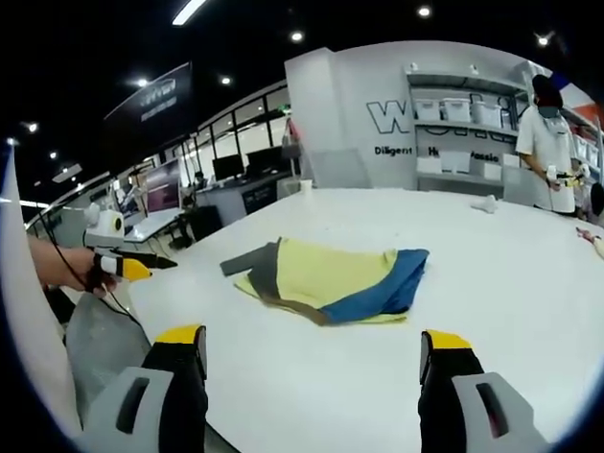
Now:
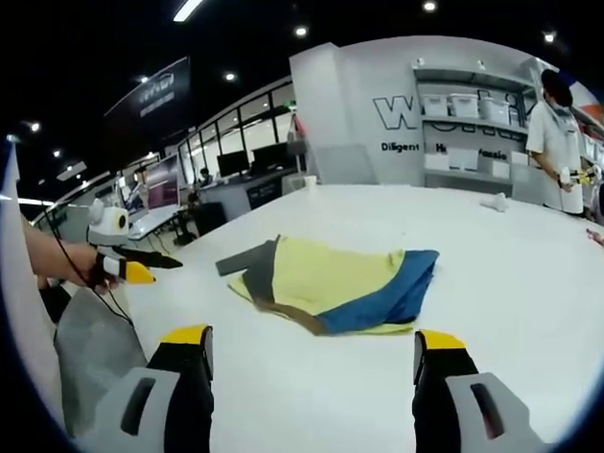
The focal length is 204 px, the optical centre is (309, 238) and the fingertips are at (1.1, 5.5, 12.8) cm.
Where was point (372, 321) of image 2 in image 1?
[370, 311]
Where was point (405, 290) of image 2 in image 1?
[398, 285]
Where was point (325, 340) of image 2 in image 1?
[328, 330]
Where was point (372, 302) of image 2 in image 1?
[369, 296]
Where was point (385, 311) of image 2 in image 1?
[381, 303]
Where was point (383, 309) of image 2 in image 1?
[379, 302]
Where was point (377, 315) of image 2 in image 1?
[374, 307]
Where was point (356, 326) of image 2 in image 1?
[356, 317]
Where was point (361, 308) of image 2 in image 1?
[360, 301]
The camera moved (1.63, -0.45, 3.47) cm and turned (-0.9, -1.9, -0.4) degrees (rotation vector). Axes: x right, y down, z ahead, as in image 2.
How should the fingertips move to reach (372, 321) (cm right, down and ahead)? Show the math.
Match in image 1: (370, 311)
Lens distortion: too large to triangulate
Depth by eye ≈ 26.9 cm
Right of the camera ≈ 9.1 cm
Down from the camera ≈ 12.0 cm
From the fingertips = (right, down, depth) - fingertips = (9.1, 12.0, 26.9) - (1.1, 5.5, 12.8) = (8.0, 6.5, 14.1) cm
Between the fingers? no
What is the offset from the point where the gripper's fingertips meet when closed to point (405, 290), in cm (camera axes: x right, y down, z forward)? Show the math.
Match in image 1: (398, 285)
Lens distortion: small
Without the rotation = (398, 285) rotated by (0.9, 1.9, 0.4) degrees = (406, 283)
Shift in y = 283 - 290 = -7 px, too small to triangulate
Depth by eye ≈ 29.7 cm
Right of the camera ≈ 15.4 cm
Down from the camera ≈ 8.4 cm
From the fingertips = (right, down, depth) - fingertips = (15.4, 8.4, 29.7) - (1.1, 5.5, 12.8) = (14.3, 2.9, 16.9) cm
Between the fingers? no
